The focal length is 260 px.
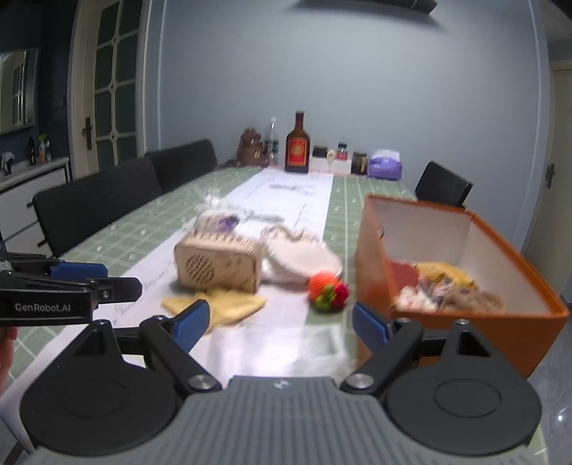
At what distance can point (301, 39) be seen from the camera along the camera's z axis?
0.959 metres

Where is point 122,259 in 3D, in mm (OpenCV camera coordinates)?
(-287, 33, 423)

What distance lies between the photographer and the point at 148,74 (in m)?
1.136

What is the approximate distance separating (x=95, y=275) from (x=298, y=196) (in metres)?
0.636

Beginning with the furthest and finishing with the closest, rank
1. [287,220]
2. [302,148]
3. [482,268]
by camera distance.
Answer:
1. [302,148]
2. [287,220]
3. [482,268]

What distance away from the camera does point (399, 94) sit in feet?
3.225

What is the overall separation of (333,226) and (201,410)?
1.858 feet

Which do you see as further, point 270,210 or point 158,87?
point 158,87

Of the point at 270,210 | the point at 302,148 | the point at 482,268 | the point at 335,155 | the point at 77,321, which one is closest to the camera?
the point at 77,321

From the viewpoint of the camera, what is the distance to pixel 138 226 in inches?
21.61

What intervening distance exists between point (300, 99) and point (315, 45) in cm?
27.8

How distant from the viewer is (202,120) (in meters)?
1.211

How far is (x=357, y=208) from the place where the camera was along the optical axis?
0.718m

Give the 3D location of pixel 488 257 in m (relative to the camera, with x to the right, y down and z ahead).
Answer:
(0.325, 0.025, 0.330)

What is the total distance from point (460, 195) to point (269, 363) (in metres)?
0.655

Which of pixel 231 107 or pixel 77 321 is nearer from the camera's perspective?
pixel 77 321

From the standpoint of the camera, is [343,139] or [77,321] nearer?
[77,321]

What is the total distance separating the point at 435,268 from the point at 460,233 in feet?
0.361

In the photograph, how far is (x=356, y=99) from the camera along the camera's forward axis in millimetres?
1038

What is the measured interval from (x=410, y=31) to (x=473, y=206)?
2.967 feet

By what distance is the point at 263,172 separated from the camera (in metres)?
1.050

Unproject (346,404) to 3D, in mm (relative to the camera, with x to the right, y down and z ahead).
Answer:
(13, 33, 46)

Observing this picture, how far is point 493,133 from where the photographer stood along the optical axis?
3.037ft
